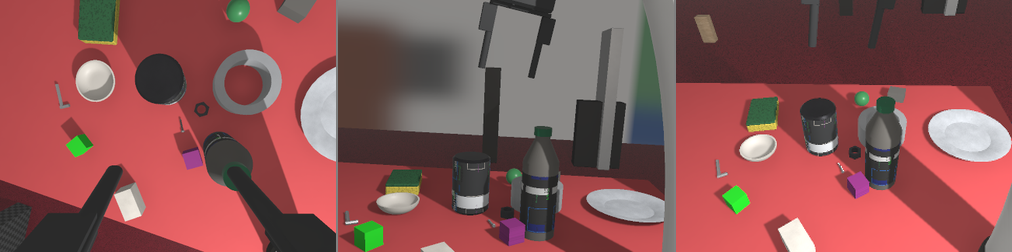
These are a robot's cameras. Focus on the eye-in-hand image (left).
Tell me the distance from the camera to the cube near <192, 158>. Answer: 0.405 metres.
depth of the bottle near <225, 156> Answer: 0.272 metres.
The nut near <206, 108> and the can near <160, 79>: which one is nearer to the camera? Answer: The can.
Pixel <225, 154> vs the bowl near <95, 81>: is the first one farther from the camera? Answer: No.
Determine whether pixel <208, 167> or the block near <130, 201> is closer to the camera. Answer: Pixel <208, 167>.
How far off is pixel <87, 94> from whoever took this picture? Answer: 0.441 metres.
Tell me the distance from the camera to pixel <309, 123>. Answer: 0.393 metres.
